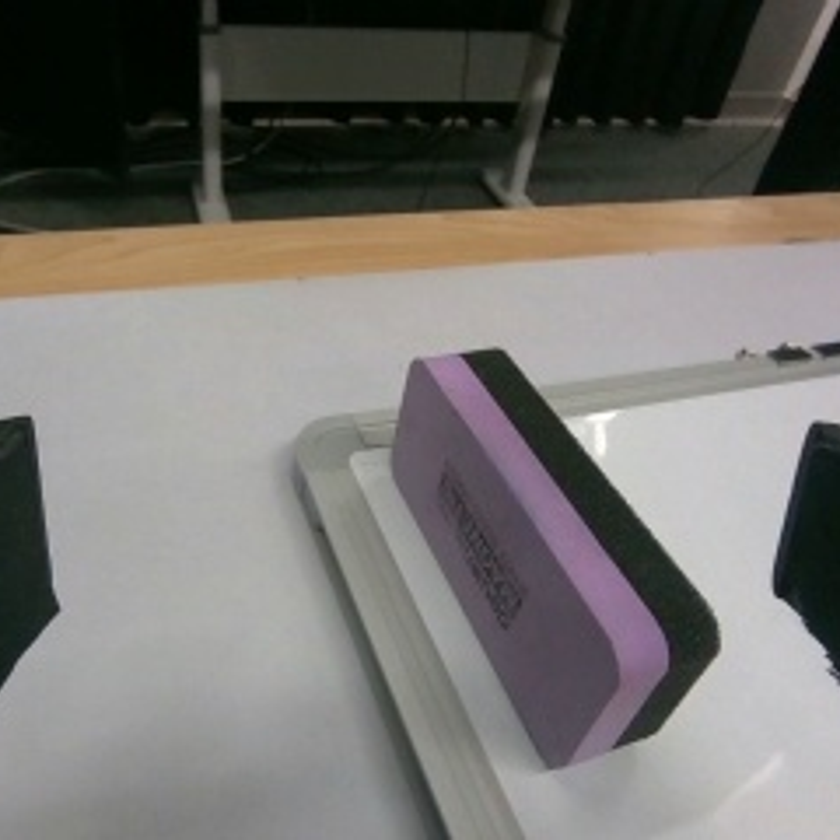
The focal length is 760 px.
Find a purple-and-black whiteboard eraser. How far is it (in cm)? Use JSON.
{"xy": [582, 607], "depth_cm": 16.2}
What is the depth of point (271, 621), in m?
0.218
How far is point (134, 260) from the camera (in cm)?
39.5
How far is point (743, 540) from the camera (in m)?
0.247
